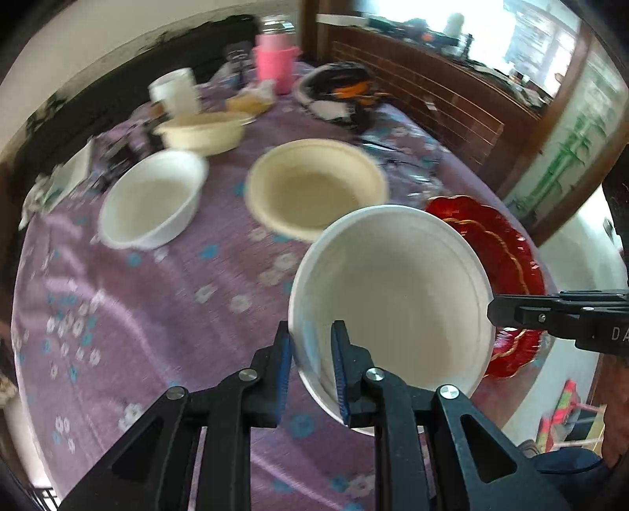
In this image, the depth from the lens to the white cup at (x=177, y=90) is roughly 32 cm.
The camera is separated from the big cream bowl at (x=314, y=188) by 30 cm.
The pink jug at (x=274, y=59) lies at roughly 35 cm from the camera.
